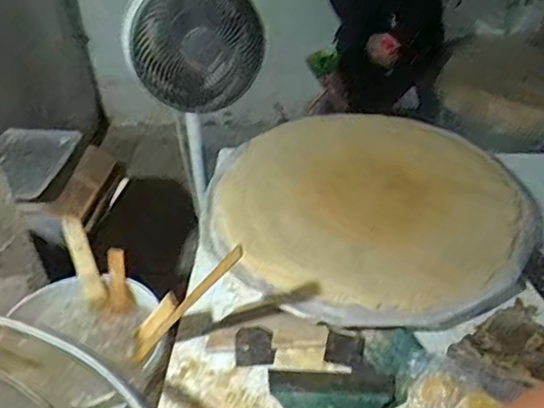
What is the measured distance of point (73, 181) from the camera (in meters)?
1.642

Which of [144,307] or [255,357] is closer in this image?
[255,357]

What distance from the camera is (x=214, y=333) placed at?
0.951 m

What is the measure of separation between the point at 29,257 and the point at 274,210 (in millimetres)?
498

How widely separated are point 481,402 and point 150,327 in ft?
1.791

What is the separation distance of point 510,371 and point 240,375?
1.379 feet

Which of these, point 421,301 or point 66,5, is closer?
point 421,301

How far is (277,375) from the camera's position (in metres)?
0.878

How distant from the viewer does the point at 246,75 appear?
1.248 m

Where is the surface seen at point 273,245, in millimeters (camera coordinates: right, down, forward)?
(2, 81, 1047)

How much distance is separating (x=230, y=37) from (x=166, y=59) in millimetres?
149

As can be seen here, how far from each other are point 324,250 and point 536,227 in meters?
0.460

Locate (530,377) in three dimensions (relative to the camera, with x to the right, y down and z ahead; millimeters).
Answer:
(386, 260, 789)

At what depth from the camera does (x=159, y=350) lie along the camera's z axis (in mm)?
909

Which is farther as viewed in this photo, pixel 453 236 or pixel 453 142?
pixel 453 142

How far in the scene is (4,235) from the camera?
1.078 metres

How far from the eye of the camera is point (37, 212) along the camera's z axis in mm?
1325

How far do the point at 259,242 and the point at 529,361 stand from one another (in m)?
0.515

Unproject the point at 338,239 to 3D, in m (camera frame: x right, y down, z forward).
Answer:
(0.129, 0.069, 1.042)

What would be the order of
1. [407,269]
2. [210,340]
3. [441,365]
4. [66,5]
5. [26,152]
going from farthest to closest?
1. [66,5]
2. [26,152]
3. [407,269]
4. [210,340]
5. [441,365]

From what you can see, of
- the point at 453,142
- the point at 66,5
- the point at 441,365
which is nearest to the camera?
the point at 441,365

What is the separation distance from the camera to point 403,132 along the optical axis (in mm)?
1290

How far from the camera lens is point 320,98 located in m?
2.554
